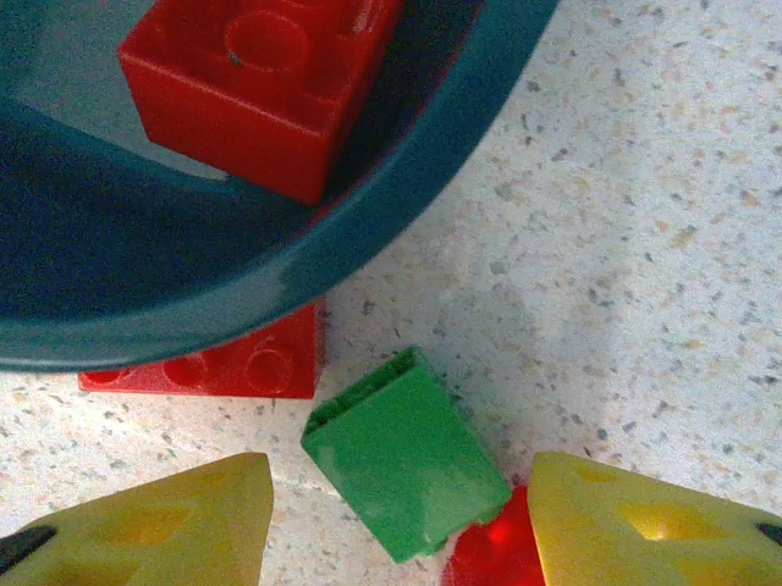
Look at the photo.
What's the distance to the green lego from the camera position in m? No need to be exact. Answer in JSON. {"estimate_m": 0.10}
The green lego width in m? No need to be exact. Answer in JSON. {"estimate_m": 0.03}
